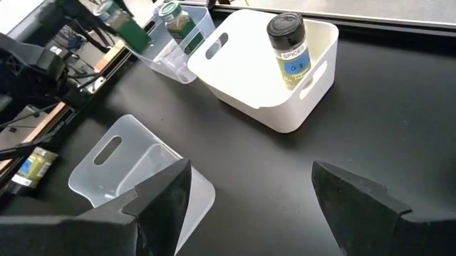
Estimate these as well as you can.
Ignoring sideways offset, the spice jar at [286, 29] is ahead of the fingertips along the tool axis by 0.202 m.
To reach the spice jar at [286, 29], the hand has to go right.
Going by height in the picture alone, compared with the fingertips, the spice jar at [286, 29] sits higher.
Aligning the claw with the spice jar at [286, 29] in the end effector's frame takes 0.055 m to the right and 0.071 m up.
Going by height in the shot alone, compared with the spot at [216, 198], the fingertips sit higher.
